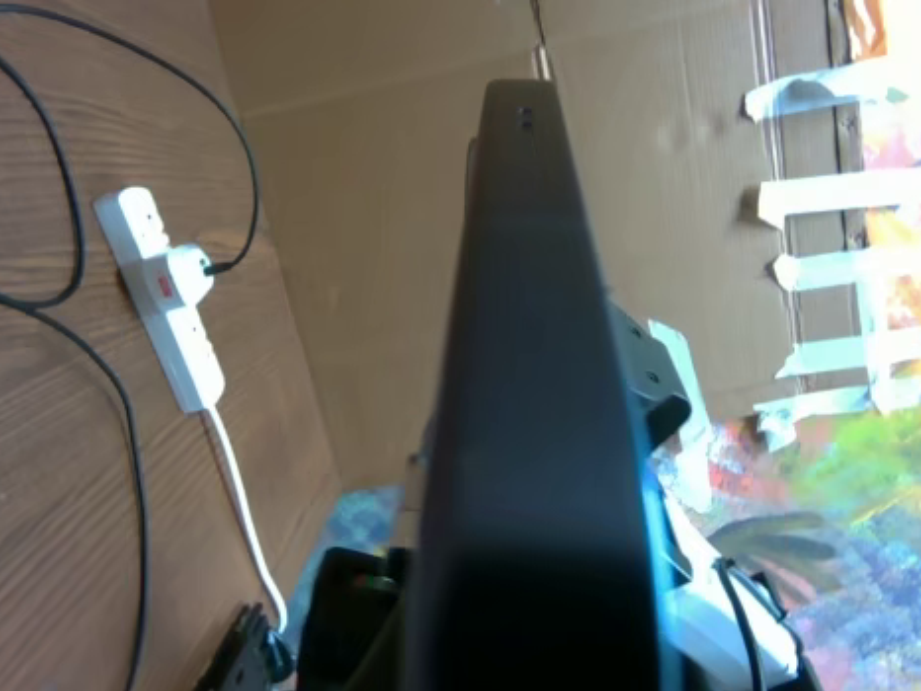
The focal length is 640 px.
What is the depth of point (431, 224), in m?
0.934
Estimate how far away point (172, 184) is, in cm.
66.7
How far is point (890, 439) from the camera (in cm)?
98.8
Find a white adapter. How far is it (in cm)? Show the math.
Location: (163, 269)
Endpoints: (131, 187), (220, 396)
Size in pixels = √((220 − 131)² + (396 − 187)²) = 227 px
Actual size ≈ 20.4 cm
Depth = focal length × actual size / size in pixels = 640 × 20.4 / 227 = 57.5 cm
